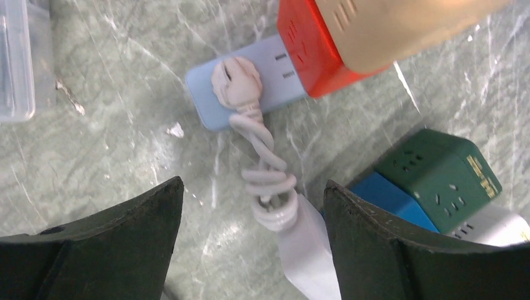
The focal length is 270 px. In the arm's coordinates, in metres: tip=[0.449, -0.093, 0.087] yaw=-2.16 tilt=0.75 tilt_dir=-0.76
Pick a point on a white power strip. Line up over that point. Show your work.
White power strip: pixel (495, 227)
Going straight down, the gripper lands at: (250, 175)
Error right in the image ~ 0.188 m
Error up in the image ~ -0.045 m
Image right, in the arm's axes = (cos(yaw), sin(yaw)) = (cos(-2.16), sin(-2.16)) = (-0.556, -0.831)
Image up, in the arm's axes = (-sin(yaw), cos(yaw)) = (0.831, -0.556)
Move = error right * image right + error up * image up = 0.188 * (-0.556, -0.831) + (-0.045) * (0.831, -0.556) = (-0.142, -0.131) m
New position = tip + move = (0.449, -0.093) + (-0.142, -0.131) = (0.307, -0.224) m
Length of the move = sqrt((-0.142)**2 + (-0.131)**2) = 0.193 m
Lined up before the move (within 0.02 m)? 0.193 >= 0.02, so no
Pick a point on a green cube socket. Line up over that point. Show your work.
Green cube socket: pixel (437, 167)
Going straight down, the gripper lands at: (250, 175)
Error right in the image ~ 0.132 m
Error up in the image ~ 0.003 m
Image right, in the arm's axes = (cos(yaw), sin(yaw)) = (cos(-2.16), sin(-2.16)) = (-0.556, -0.831)
Image up, in the arm's axes = (-sin(yaw), cos(yaw)) = (0.831, -0.556)
Move = error right * image right + error up * image up = 0.132 * (-0.556, -0.831) + 0.003 * (0.831, -0.556) = (-0.071, -0.111) m
New position = tip + move = (0.449, -0.093) + (-0.071, -0.111) = (0.378, -0.204) m
Length of the move = sqrt((-0.071)**2 + (-0.111)**2) = 0.132 m
Lined up before the move (within 0.02 m)? 0.132 >= 0.02, so no
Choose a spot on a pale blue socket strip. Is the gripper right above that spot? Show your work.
Pale blue socket strip: pixel (284, 90)
Going straight down, the gripper lands at: (250, 175)
Error right in the image ~ 0.024 m
Error up in the image ~ 0.054 m
Image right, in the arm's axes = (cos(yaw), sin(yaw)) = (cos(-2.16), sin(-2.16)) = (-0.556, -0.831)
Image up, in the arm's axes = (-sin(yaw), cos(yaw)) = (0.831, -0.556)
Move = error right * image right + error up * image up = 0.024 * (-0.556, -0.831) + 0.054 * (0.831, -0.556) = (0.032, -0.050) m
New position = tip + move = (0.449, -0.093) + (0.032, -0.050) = (0.481, -0.143) m
Length of the move = sqrt(0.032**2 + (-0.050)**2) = 0.059 m
Lined up (within 0.02 m)? 0.059 >= 0.02, so no
